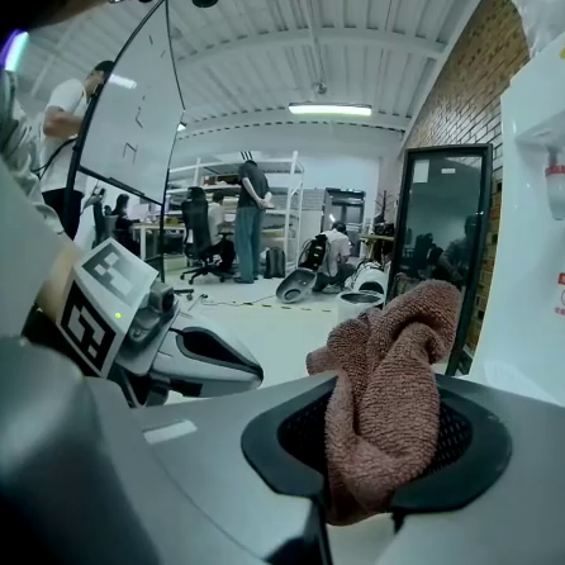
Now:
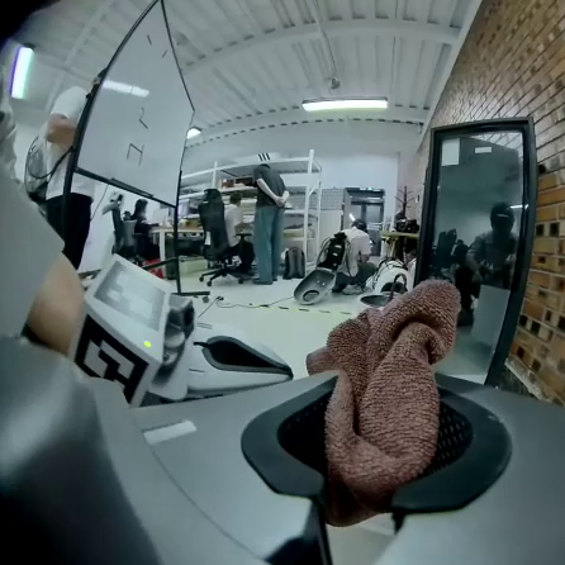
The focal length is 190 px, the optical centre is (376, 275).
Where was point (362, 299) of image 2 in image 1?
[342, 297]
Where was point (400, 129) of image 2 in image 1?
[383, 135]
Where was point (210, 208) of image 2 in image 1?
[193, 206]
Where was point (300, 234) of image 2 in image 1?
[281, 235]
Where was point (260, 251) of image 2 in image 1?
[241, 250]
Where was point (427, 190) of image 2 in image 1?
[400, 202]
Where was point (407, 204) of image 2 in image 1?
[386, 208]
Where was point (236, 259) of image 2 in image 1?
[217, 257]
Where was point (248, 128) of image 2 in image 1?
[233, 125]
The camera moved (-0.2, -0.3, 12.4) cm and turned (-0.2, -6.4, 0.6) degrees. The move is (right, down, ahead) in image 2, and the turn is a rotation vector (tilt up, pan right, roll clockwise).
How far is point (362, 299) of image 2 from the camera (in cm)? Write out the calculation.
Match in image 1: (342, 297)
Lens distortion: small
Without the rotation = (342, 297) rotated by (0.2, 6.4, -0.6) degrees = (364, 296)
Parallax in y = 296 - 299 = -3 px, too small to triangulate
Estimated depth ~ 93.5 cm
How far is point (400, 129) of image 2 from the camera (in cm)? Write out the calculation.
Match in image 1: (383, 135)
Lens distortion: too large to triangulate
Estimated depth ~ 309.0 cm
